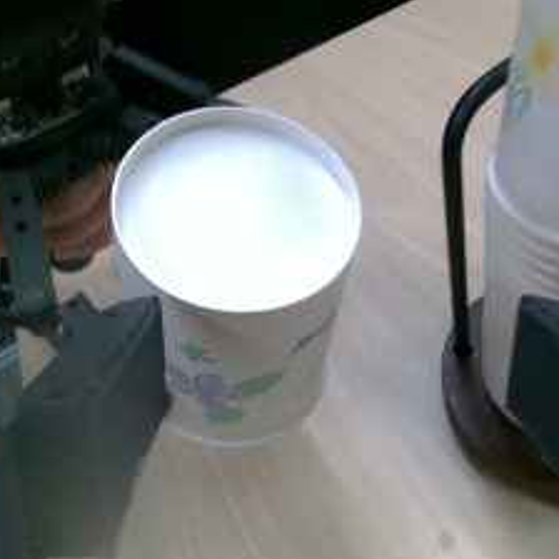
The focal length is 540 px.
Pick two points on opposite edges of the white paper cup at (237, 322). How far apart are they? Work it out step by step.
Actual size ≈ 9.4 cm
Opposite edges: (237, 108), (237, 445)
Apparent size = 445 - 108 = 337 px
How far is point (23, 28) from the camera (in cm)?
15.4
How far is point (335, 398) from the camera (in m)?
0.253
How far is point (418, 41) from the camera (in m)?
0.454
